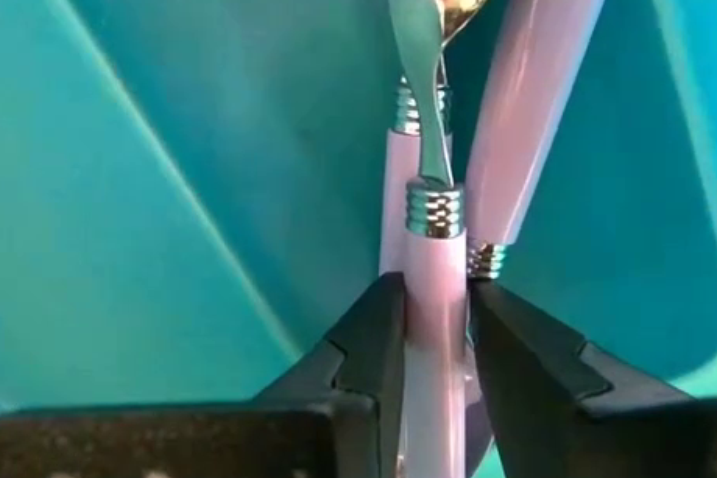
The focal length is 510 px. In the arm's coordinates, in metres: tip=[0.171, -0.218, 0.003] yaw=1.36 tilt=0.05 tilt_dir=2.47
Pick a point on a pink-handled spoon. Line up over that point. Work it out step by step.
Pink-handled spoon: at (429, 265)
Spot straight below the gripper: (449, 293)
Offset right in the image ≈ -0.005 m
Offset up in the image ≈ 0.011 m
Image right, in the arm's axes = (cos(yaw), sin(yaw)) = (cos(1.36), sin(1.36)) = (0.209, 0.978)
Image up, in the arm's axes = (-sin(yaw), cos(yaw)) = (-0.978, 0.209)
Move = offset right × image right + offset up × image up = -0.005 × (0.209, 0.978) + 0.011 × (-0.978, 0.209) = (-0.012, -0.003) m
Goal = tip + move = (0.171, -0.218) + (-0.012, -0.003) = (0.159, -0.221) m
Distance to move = √((-0.012)² + (-0.003)²) = 0.012 m
Lined up already (within 0.02 m)? 0.012 < 0.02, so yes
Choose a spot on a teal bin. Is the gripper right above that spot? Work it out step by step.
Teal bin: at (127, 162)
Spot straight below the gripper: (449, 293)
Offset right in the image ≈ -0.072 m
Offset up in the image ≈ 0.026 m
Image right, in the arm's axes = (cos(yaw), sin(yaw)) = (cos(1.36), sin(1.36)) = (0.209, 0.978)
Image up, in the arm's axes = (-sin(yaw), cos(yaw)) = (-0.978, 0.209)
Move = offset right × image right + offset up × image up = -0.072 × (0.209, 0.978) + 0.026 × (-0.978, 0.209) = (-0.040, -0.065) m
Goal = tip + move = (0.171, -0.218) + (-0.040, -0.065) = (0.131, -0.283) m
Distance to move = √((-0.040)² + (-0.065)²) = 0.076 m
Lined up (within 0.02 m)? 0.076 ≥ 0.02, so no
